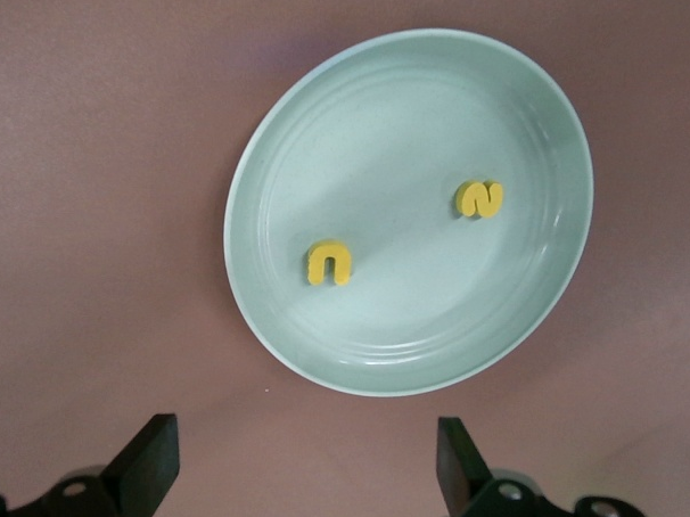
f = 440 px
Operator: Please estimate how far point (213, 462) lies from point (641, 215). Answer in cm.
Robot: 32.3 centimetres
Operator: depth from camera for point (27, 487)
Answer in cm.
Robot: 27.0 centimetres
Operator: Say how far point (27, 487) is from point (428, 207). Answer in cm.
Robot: 30.1 centimetres
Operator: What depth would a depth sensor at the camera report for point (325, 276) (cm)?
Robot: 24.9 centimetres
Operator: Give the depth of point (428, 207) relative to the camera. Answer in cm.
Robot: 24.7 centimetres
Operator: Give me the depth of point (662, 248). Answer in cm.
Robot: 29.4 centimetres
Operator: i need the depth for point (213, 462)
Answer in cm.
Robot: 29.0 centimetres
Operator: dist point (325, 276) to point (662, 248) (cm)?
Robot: 22.9 centimetres
